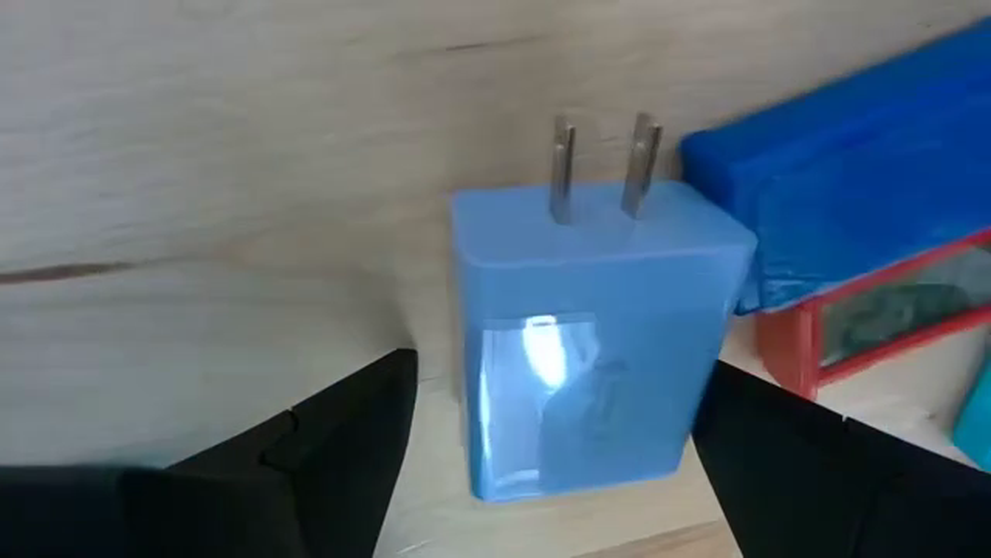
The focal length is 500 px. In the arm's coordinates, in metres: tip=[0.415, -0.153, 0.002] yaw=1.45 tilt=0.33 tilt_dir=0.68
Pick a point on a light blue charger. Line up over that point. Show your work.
Light blue charger: at (604, 265)
Where the gripper would land: (546, 371)
Error right in the picture ≈ 0.000 m
Error up in the picture ≈ 0.038 m
Picture right, in the arm's axes = (cos(yaw), sin(yaw)) = (cos(1.45), sin(1.45)) = (0.121, 0.993)
Picture up, in the arm's axes = (-sin(yaw), cos(yaw)) = (-0.993, 0.121)
Move = error right × picture right + error up × picture up = 0.000 × (0.121, 0.993) + 0.038 × (-0.993, 0.121) = (-0.038, 0.005) m
Target = tip + move = (0.415, -0.153) + (-0.038, 0.005) = (0.377, -0.148) m
Length of the move = √((-0.038)² + 0.005²) = 0.038 m
Lined up already (within 0.02 m)? 0.038 ≥ 0.02, so no
